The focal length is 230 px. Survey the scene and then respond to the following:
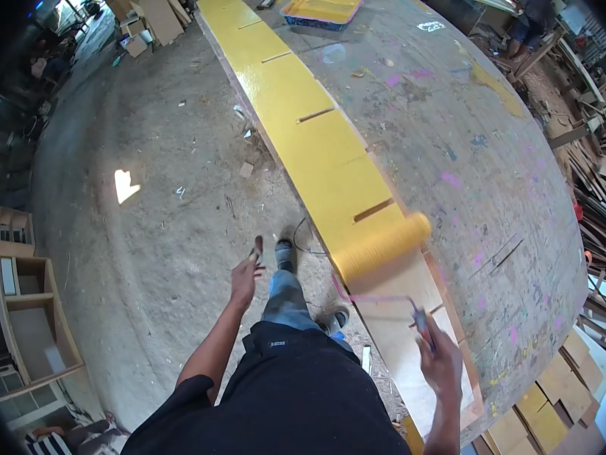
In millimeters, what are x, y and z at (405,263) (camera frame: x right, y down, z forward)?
(239, 83, 502)

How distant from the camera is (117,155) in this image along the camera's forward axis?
1.536 meters

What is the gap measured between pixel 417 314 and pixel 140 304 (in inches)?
68.85

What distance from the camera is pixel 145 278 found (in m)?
1.385

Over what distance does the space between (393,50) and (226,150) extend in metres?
1.211

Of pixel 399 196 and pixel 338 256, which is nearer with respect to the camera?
pixel 338 256

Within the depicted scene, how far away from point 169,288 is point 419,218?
1550mm

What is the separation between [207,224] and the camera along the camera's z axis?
4.743 ft

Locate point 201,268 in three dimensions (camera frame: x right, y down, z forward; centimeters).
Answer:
(-66.2, 25.9, 140.4)

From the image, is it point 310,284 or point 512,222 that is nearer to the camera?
point 512,222

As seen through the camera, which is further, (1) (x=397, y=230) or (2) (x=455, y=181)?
(2) (x=455, y=181)

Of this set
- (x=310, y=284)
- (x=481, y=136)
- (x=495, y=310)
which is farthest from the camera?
(x=310, y=284)

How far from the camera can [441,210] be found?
0.564 meters

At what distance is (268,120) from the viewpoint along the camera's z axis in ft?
1.867

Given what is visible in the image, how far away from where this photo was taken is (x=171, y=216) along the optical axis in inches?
56.99

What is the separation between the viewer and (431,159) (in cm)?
58.6

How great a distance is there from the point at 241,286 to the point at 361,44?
3.007 ft

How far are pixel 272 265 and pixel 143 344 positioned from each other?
47.92 inches

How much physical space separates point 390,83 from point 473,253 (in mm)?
596

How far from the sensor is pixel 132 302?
135.3cm

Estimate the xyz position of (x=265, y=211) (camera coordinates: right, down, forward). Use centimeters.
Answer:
(-23.3, -10.2, 142.8)

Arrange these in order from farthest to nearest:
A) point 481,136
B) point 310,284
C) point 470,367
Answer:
point 310,284 > point 481,136 > point 470,367

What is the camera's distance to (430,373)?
1.055ft
